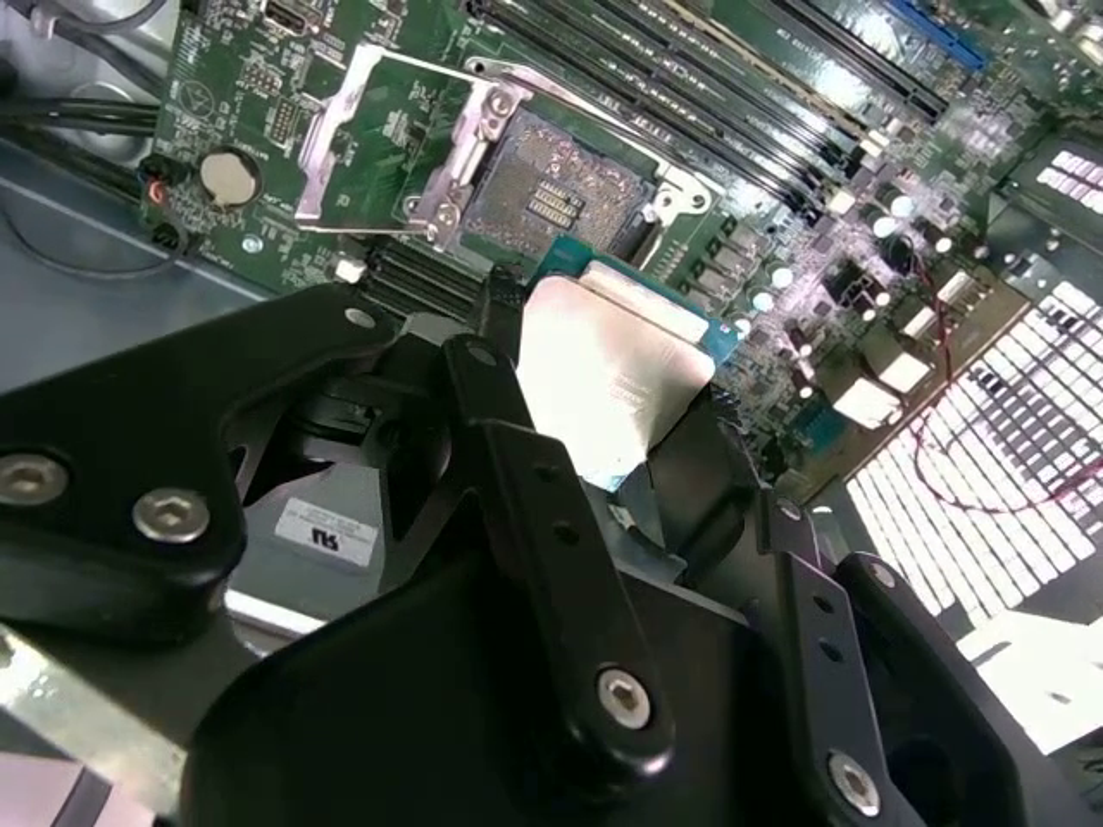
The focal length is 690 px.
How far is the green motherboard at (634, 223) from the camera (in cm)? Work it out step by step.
Real span ≈ 31.7 cm
Opposite edges: (180, 223), (984, 223)
Span in the image = 984 - 180 = 804 px
Distance = focal length * real span / span in the image = 690 * 31.7 / 804 = 27.2 cm
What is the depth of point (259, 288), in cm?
28.7
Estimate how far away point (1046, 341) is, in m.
0.235
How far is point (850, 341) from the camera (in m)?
0.295
